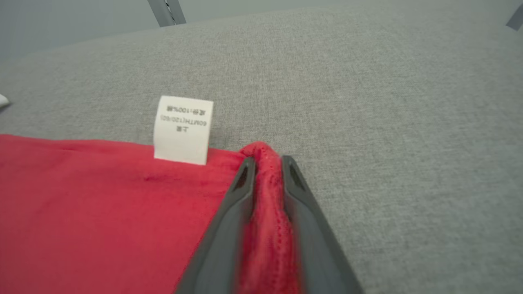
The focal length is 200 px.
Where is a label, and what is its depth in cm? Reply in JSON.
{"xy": [184, 114], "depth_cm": 9.4}
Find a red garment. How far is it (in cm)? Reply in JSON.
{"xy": [108, 209], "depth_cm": 9.1}
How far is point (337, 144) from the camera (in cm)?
10.8
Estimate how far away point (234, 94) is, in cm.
13.8
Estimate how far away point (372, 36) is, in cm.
17.5
